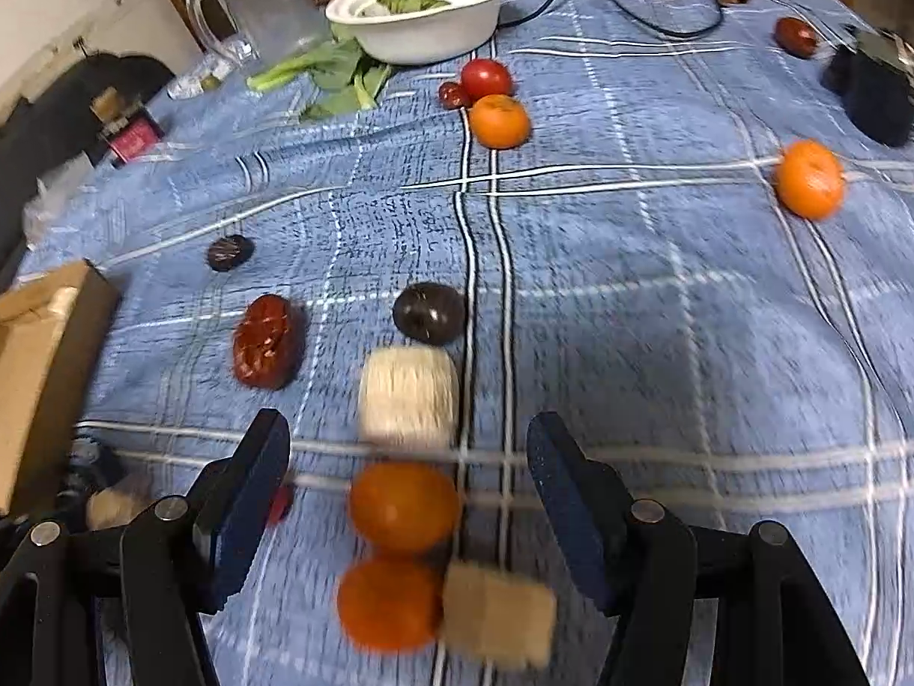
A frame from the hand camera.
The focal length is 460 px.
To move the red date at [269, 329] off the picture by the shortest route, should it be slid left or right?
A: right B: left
B
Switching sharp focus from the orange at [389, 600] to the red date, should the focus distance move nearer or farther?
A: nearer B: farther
B
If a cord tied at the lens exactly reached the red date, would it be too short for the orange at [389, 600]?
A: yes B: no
B
